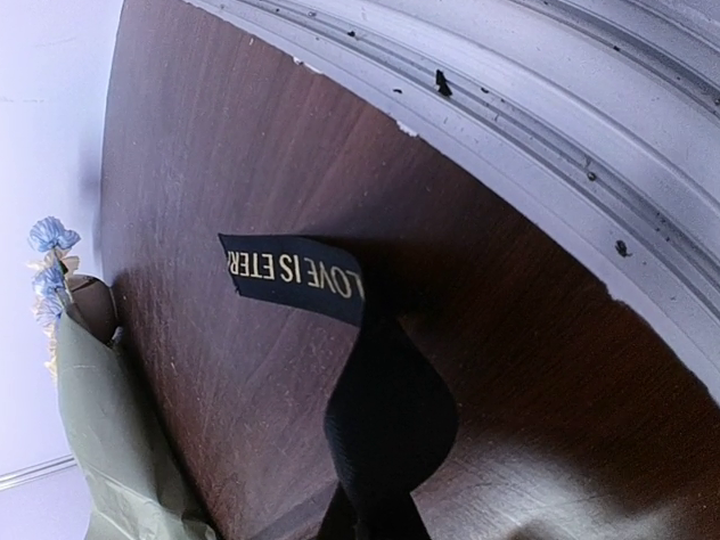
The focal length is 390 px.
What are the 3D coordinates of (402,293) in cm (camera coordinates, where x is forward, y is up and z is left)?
(9.7, -0.6, -1.1)

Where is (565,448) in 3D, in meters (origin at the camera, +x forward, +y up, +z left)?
(0.071, -0.040, -0.045)

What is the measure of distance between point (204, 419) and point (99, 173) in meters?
0.413

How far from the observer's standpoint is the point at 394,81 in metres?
0.088

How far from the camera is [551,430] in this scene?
73 mm

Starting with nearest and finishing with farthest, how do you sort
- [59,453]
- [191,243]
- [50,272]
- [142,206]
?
[191,243], [142,206], [50,272], [59,453]

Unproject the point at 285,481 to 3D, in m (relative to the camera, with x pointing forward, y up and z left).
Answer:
(0.169, -0.104, 0.037)

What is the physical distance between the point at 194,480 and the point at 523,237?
38.1cm

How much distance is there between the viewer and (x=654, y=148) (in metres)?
0.051

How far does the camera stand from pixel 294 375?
141 mm

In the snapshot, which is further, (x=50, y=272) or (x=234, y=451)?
(x=50, y=272)

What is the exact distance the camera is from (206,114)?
0.529 ft

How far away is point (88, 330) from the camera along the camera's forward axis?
35.3cm

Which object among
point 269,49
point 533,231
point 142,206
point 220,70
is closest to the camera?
point 533,231

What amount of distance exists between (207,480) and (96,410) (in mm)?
139

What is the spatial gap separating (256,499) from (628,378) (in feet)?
0.727

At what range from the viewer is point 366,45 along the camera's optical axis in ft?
0.299

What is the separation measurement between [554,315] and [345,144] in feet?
0.227

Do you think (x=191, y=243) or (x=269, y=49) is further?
(x=191, y=243)

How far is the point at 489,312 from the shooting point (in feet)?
0.265

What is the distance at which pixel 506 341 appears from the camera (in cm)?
7.9

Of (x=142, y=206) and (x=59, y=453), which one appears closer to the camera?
(x=142, y=206)

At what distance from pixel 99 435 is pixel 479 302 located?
0.382m
